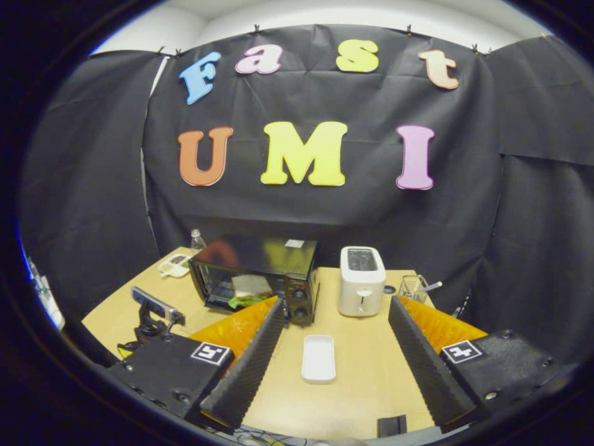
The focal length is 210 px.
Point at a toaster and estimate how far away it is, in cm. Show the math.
Pixel: (361, 280)
Endpoints: (340, 281), (385, 282)
Size in the image = sqrt((385 - 340)^2 + (282 - 281)^2) = 45 px
Actual size ≈ 11.9 cm
Depth = focal length * actual size / size in the image = 210 * 11.9 / 45 = 55.5 cm
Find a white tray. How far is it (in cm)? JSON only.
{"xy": [318, 358], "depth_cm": 39.0}
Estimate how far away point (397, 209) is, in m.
0.837
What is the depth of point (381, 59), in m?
0.676
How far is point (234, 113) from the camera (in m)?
0.773
